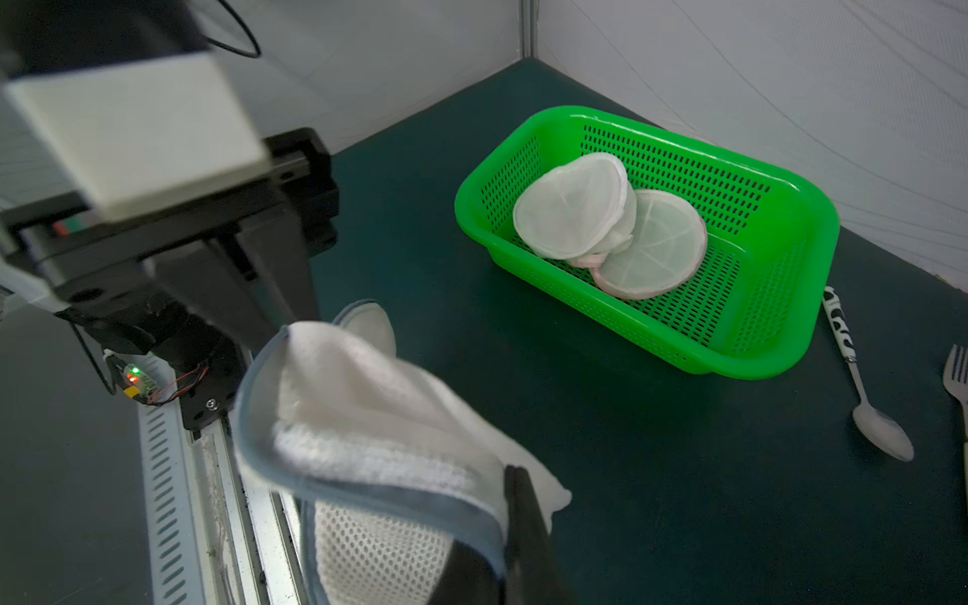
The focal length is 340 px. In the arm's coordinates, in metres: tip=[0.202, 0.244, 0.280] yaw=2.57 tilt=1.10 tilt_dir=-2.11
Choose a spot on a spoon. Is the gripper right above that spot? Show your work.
Spoon: at (880, 435)
Spot straight below the gripper: (515, 541)
Offset right in the picture ≈ 0.353 m
Offset up in the picture ≈ 0.078 m
Picture right, in the arm's axes = (cos(yaw), sin(yaw)) = (cos(2.57), sin(2.57)) = (-0.841, 0.541)
Picture up, in the arm's axes = (-sin(yaw), cos(yaw)) = (-0.541, -0.841)
Move = offset right × picture right + offset up × picture up = 0.353 × (-0.841, 0.541) + 0.078 × (-0.541, -0.841) = (-0.339, 0.125) m
Target = tip + move = (0.202, 0.244) + (-0.339, 0.125) = (-0.137, 0.369) m
Length of the move = √((-0.339)² + 0.125²) = 0.361 m
Lined up (within 0.02 m)? 0.361 ≥ 0.02, so no
